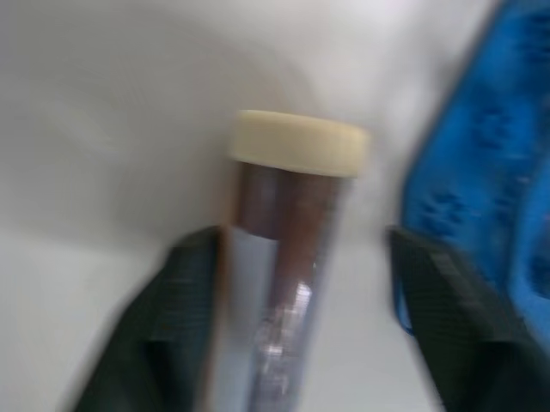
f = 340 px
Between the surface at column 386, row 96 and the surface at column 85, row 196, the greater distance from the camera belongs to the surface at column 386, row 96.
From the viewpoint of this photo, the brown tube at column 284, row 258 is 8.7 cm away.
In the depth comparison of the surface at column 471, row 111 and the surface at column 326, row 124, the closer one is the surface at column 326, row 124.
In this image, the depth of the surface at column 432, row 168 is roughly 11.8 cm.
